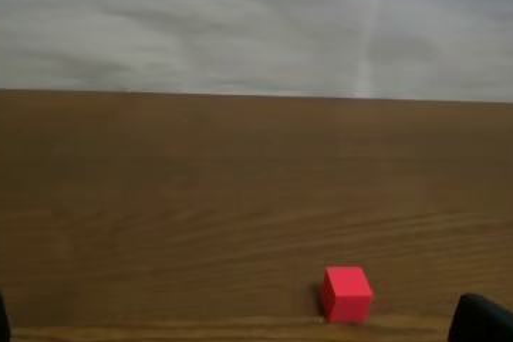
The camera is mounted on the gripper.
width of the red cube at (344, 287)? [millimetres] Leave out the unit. 35
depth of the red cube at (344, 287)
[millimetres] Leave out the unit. 309
